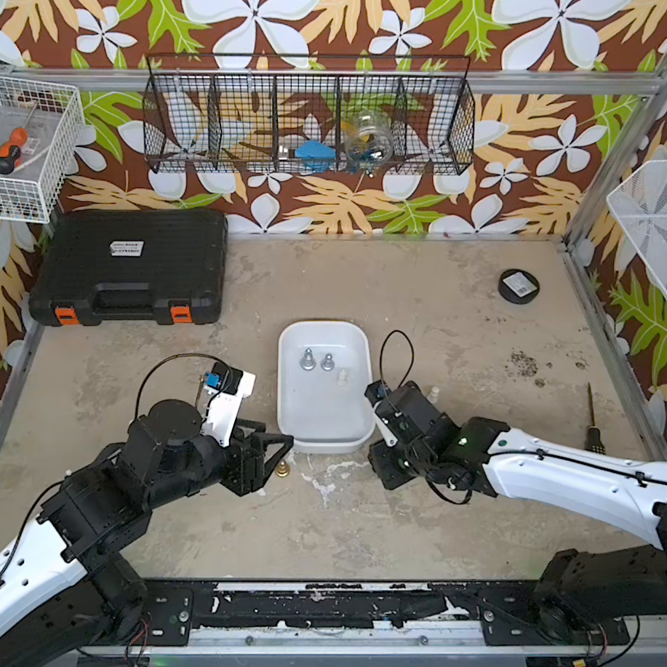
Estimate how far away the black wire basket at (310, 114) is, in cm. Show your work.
Endpoints: (309, 172), (310, 55)
Real span: about 20.9 cm
Apparent span = sqrt((310 - 309)^2 + (172 - 55)^2) = 117 px
Focal length: about 530 px
Distance = focal length * real span / apparent span = 530 * 20.9 / 117 = 94.7 cm
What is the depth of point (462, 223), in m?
1.257
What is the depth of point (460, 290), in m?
1.141
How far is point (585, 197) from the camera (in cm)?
118.2
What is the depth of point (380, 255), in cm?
121.5
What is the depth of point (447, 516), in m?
0.851
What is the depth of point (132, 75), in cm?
94.2
